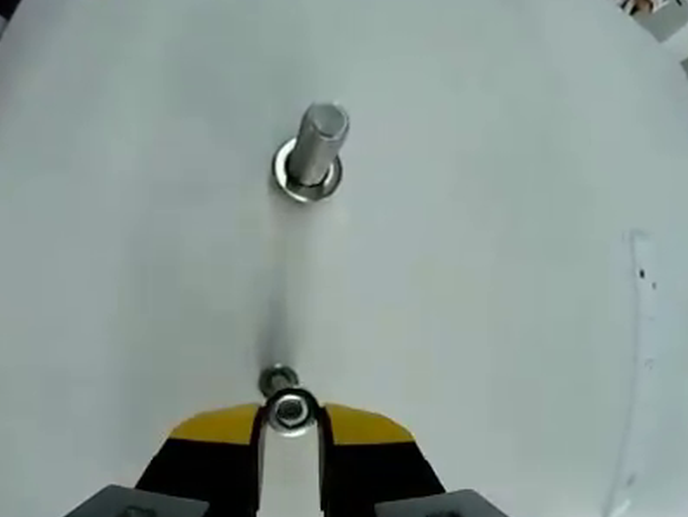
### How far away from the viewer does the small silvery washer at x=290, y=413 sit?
5 in

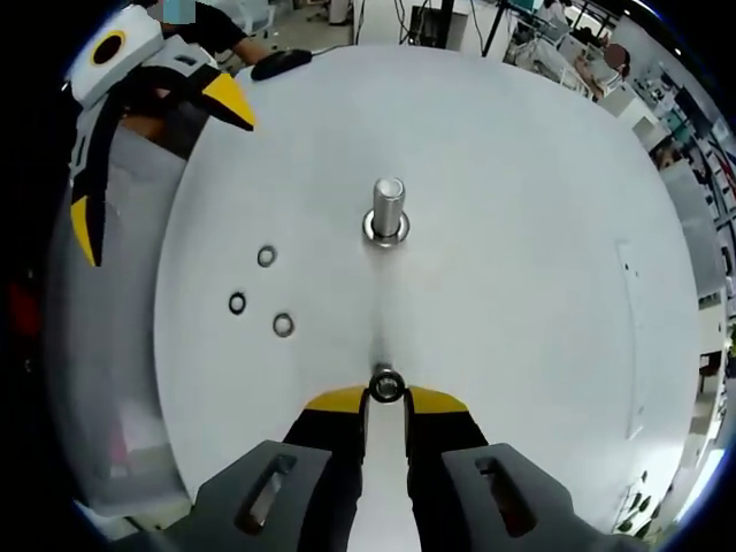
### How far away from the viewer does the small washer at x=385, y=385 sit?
5 in

